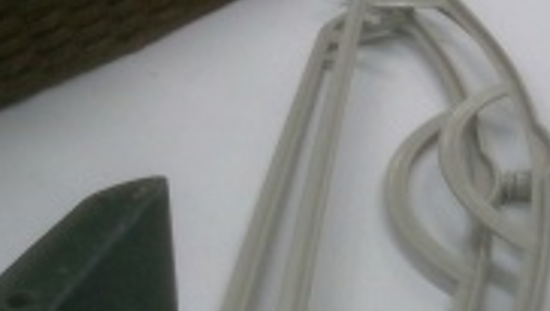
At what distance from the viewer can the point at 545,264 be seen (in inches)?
9.79

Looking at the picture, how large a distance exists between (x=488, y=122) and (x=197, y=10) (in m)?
0.22

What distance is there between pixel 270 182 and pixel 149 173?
2.49 inches

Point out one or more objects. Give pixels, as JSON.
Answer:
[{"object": "hangers", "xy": [394, 215]}]

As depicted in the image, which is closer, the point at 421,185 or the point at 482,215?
the point at 482,215

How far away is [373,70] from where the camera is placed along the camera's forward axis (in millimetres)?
383

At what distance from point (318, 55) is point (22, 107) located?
17.5 centimetres

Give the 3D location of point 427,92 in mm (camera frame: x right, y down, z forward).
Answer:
(86, -35, 360)

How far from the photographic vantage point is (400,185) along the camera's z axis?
292 mm

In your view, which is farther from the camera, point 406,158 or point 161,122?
point 161,122

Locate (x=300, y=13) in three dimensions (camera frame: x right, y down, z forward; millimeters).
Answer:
(19, -98, 455)

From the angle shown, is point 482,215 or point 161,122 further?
point 161,122

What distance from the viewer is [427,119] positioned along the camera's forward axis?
34.0 centimetres

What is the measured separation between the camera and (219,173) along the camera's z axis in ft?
1.07

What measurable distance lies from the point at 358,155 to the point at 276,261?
0.251 feet

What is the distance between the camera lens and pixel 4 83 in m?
0.39

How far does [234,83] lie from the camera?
1.294ft

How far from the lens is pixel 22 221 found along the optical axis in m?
0.32
